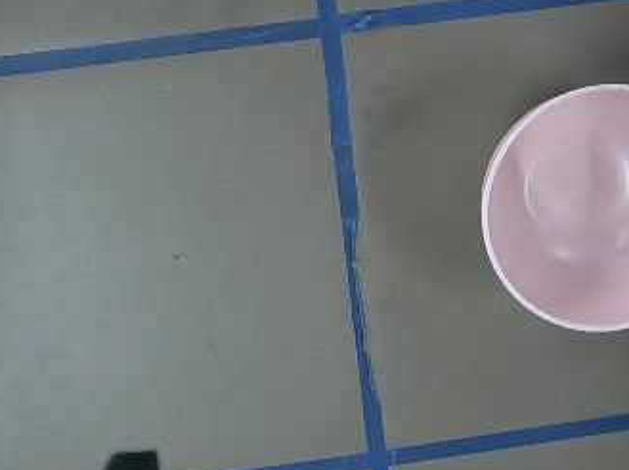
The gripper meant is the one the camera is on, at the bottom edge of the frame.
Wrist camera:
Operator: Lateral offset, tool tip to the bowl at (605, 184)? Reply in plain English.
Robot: The arm's lateral step to align the jaws with the bowl is 4.5 inches right.
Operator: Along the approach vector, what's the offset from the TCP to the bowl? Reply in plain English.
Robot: Ignoring sideways offset, the bowl is ahead of the fingertips along the gripper's axis by 12.3 inches.
